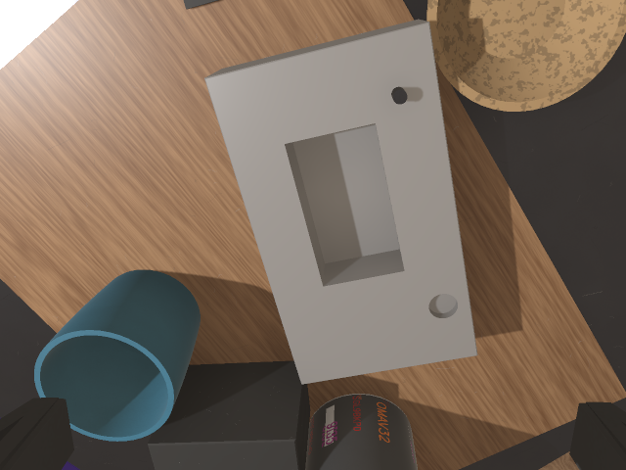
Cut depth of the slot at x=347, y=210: 27 mm
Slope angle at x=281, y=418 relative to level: 90°
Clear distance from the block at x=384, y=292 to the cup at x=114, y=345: 57 mm
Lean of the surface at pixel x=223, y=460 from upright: 90°
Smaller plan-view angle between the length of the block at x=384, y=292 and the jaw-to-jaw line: 76°
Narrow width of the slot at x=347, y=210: 45 mm
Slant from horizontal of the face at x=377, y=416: 90°
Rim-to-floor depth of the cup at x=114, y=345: 67 mm
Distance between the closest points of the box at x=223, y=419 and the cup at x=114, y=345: 7 mm
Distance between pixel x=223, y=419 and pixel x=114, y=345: 93 mm
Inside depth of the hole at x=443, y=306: 5 mm
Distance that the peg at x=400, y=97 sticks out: 9 mm
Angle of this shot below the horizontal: 66°
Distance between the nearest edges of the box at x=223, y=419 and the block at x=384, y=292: 11 mm
